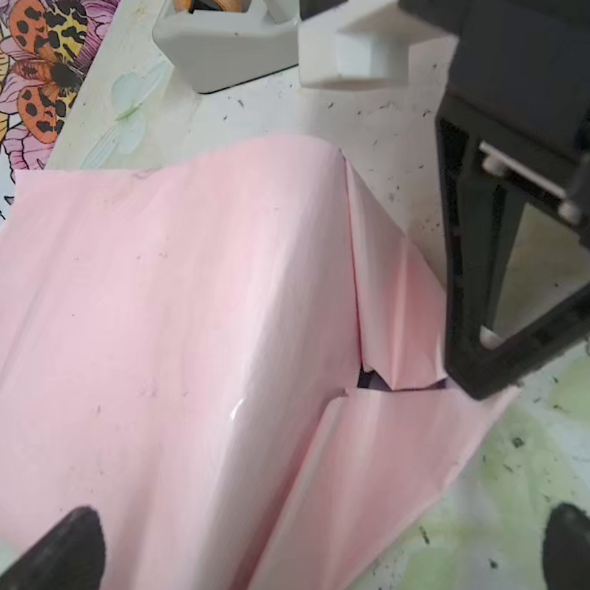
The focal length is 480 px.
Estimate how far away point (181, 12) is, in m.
0.312
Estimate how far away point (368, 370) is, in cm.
15.6
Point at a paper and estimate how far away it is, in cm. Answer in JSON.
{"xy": [140, 332], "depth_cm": 15.2}
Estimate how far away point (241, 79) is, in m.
0.331
